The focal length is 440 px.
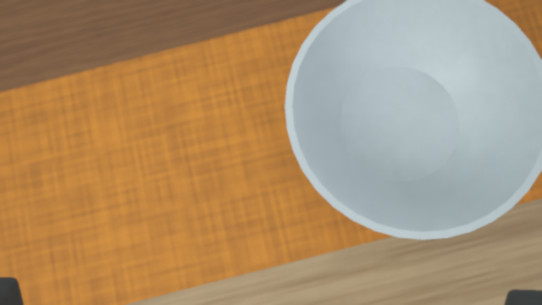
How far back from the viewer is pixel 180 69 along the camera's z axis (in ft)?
0.744

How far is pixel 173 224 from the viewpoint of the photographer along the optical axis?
0.215 m

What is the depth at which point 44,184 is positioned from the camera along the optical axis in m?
0.222

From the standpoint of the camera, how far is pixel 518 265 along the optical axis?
20.2 centimetres

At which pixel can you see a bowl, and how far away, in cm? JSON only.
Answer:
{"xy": [417, 114], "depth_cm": 21.1}

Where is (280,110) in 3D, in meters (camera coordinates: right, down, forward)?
(0.005, -0.021, 0.220)

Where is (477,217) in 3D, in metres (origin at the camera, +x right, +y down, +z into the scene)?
(0.081, 0.025, 0.173)

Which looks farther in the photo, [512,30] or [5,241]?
[5,241]

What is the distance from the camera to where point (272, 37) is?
0.226m

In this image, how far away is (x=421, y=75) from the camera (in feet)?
0.702

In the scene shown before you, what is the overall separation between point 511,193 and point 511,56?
5.9 centimetres

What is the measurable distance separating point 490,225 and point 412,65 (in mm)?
84

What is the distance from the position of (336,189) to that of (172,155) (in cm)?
8.5

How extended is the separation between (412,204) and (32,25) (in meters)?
1.059

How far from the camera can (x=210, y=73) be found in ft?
0.740

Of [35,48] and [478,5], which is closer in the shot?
[478,5]

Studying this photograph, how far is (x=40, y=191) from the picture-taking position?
0.221 m

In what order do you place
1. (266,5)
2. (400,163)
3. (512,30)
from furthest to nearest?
(266,5) > (400,163) > (512,30)
